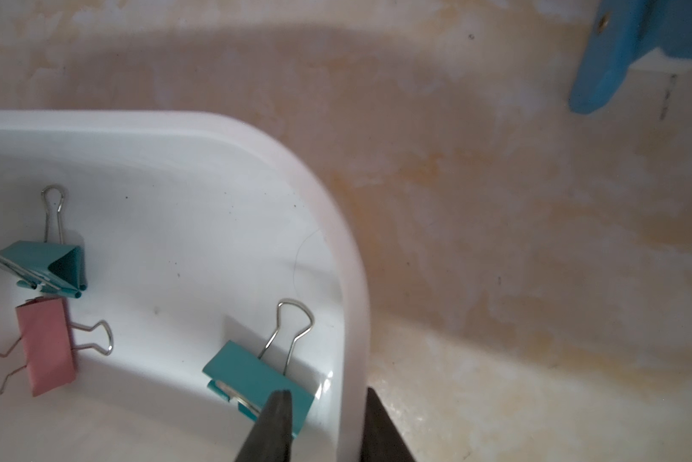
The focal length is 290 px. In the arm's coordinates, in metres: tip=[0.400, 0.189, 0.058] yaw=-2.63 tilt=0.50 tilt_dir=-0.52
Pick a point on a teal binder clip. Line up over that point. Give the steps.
Teal binder clip: at (244, 378)
Going straight down, the gripper lands at: (342, 358)
Gap right in the image ~ -0.048 m
Gap up in the image ~ -0.011 m
Image right, in the arm's axes = (cos(yaw), sin(yaw)) = (cos(-2.63), sin(-2.63)) = (-0.872, -0.490)
Image up, in the arm's axes = (-sin(yaw), cos(yaw)) = (0.490, -0.872)
Move = gap right * image right + gap up * image up = -0.048 * (-0.872, -0.490) + (-0.011) * (0.490, -0.872) = (0.036, 0.033) m
Goal = tip + move = (0.400, 0.189) + (0.036, 0.033) = (0.436, 0.222) m
Distance to move = sqrt(0.036**2 + 0.033**2) = 0.049 m
Lined up to begin with (within 0.02 m)? 0.049 >= 0.02, so no
